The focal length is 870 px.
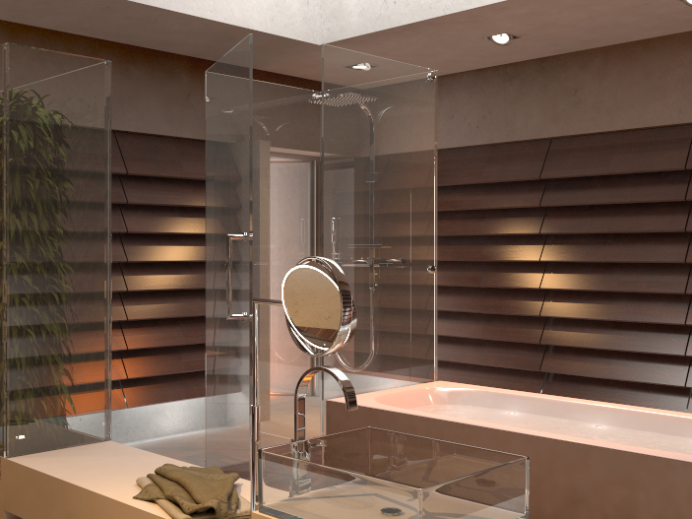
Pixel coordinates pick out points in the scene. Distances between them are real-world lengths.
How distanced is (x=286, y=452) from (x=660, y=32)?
14.4ft

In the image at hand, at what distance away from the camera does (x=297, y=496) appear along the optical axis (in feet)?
5.44

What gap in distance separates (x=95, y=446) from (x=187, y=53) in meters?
3.57

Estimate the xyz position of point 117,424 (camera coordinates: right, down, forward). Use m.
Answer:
(-1.52, 1.10, 5.72)

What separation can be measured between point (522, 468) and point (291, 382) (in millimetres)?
3643

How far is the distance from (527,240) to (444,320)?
0.92 meters

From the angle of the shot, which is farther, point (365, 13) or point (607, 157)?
point (607, 157)

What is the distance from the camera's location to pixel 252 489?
1771 millimetres

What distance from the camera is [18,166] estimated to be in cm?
248

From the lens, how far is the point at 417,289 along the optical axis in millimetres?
4712

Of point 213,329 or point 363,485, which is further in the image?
point 213,329

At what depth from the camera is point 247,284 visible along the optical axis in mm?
3993

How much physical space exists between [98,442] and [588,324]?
4062 mm

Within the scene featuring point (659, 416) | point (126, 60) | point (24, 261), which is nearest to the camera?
point (24, 261)

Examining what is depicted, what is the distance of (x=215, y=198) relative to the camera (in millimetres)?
4562

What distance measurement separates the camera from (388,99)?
4.52 meters

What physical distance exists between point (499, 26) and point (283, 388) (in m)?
2.46

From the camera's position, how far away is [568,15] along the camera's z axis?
191 inches

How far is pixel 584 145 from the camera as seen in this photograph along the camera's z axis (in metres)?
6.03

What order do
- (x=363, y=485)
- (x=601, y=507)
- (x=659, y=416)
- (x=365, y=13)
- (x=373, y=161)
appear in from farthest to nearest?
(x=365, y=13)
(x=373, y=161)
(x=659, y=416)
(x=601, y=507)
(x=363, y=485)

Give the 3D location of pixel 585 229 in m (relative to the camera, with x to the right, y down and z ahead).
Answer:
(1.58, -0.20, 5.90)

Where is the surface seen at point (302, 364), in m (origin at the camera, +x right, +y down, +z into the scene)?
(-0.27, 0.64, 5.32)

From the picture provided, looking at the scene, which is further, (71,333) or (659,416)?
(659,416)
